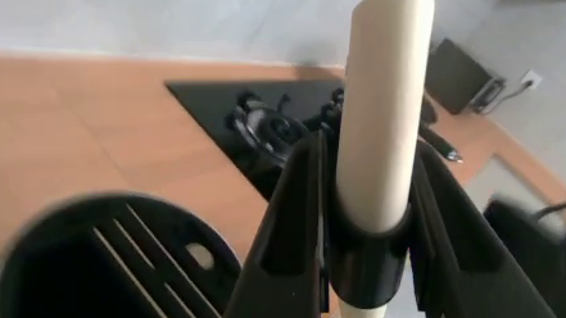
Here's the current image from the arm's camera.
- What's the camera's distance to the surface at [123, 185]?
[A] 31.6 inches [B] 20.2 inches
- [B] 20.2 inches
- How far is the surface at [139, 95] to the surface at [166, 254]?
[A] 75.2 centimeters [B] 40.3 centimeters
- [B] 40.3 centimeters
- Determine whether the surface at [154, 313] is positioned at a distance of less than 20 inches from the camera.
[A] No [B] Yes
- [B] Yes
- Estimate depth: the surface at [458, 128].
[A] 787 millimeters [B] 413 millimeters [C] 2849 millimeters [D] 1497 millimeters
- [D] 1497 millimeters
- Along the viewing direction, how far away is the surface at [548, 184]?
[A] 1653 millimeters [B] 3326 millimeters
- [A] 1653 millimeters
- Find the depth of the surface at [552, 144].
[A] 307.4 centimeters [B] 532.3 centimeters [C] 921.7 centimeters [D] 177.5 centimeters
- [D] 177.5 centimeters
